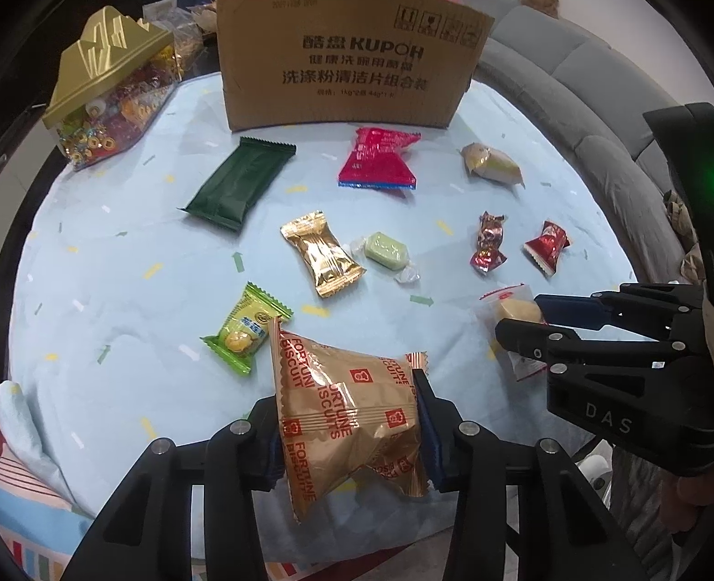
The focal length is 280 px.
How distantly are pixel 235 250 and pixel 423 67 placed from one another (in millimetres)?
225

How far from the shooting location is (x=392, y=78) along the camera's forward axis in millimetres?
200

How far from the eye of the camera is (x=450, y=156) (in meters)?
0.24

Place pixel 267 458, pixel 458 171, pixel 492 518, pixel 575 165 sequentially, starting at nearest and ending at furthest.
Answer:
pixel 492 518 < pixel 267 458 < pixel 458 171 < pixel 575 165

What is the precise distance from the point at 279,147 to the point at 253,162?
0.03 m

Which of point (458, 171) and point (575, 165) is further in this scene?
point (575, 165)

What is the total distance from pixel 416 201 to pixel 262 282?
0.13m

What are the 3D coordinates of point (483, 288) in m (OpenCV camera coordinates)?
(0.085, -0.002, 0.176)

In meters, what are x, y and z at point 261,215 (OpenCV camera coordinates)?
(-0.064, -0.051, 0.178)

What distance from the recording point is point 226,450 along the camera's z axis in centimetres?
6.2

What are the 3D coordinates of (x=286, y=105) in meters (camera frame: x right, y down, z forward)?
(-0.062, -0.167, 0.208)

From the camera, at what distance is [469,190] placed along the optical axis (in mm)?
221

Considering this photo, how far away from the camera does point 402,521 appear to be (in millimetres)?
107

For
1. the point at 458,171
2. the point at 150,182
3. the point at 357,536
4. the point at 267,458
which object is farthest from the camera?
the point at 458,171

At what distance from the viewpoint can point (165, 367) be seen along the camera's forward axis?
125 mm

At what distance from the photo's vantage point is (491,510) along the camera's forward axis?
1.65 inches

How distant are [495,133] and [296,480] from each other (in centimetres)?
39.5

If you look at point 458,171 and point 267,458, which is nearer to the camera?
point 267,458

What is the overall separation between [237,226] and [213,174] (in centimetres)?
5.9

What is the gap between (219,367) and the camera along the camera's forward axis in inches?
5.16

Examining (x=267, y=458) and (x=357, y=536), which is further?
(x=357, y=536)

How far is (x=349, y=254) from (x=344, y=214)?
0.108 ft

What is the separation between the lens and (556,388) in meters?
0.07
